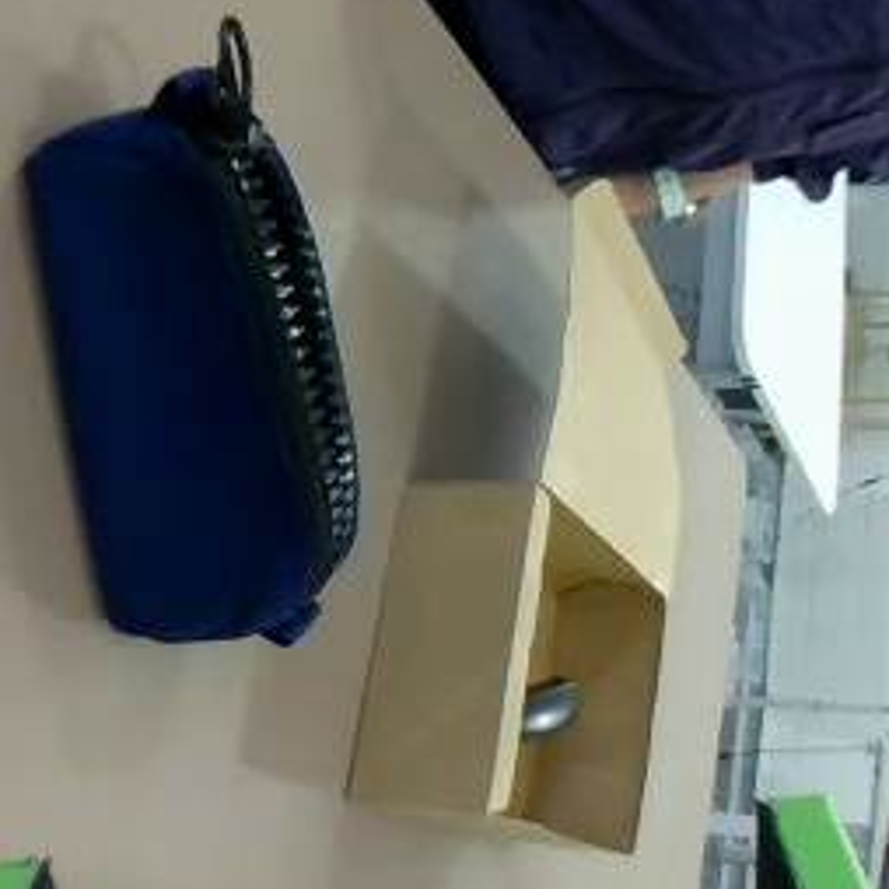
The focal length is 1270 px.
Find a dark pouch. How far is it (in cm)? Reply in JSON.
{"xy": [204, 400], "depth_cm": 46.3}
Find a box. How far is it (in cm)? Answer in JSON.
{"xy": [516, 586], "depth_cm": 66.2}
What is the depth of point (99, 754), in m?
0.505
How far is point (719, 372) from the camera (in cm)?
141.9
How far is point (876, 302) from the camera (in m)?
4.689
